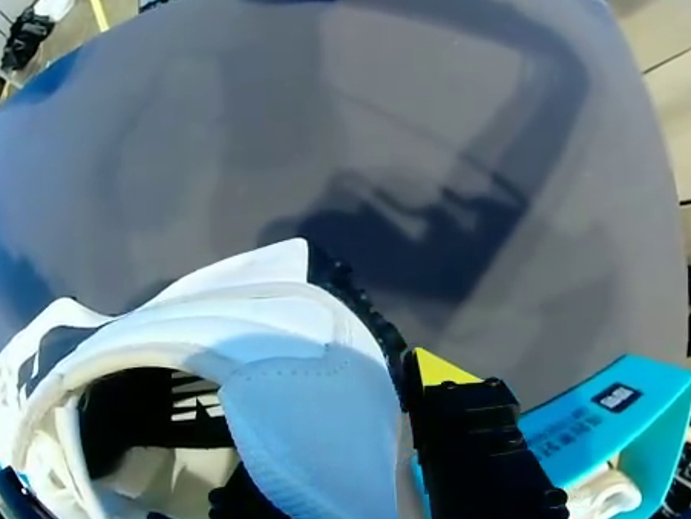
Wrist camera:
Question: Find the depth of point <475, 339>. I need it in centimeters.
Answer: 33 centimeters

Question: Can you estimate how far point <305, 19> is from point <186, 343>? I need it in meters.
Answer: 0.39 meters

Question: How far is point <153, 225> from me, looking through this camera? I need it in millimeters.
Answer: 309 millimeters

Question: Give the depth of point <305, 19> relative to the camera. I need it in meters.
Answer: 0.31 meters

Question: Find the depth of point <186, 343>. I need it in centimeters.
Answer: 7 centimeters

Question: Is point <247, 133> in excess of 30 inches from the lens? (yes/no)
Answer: No

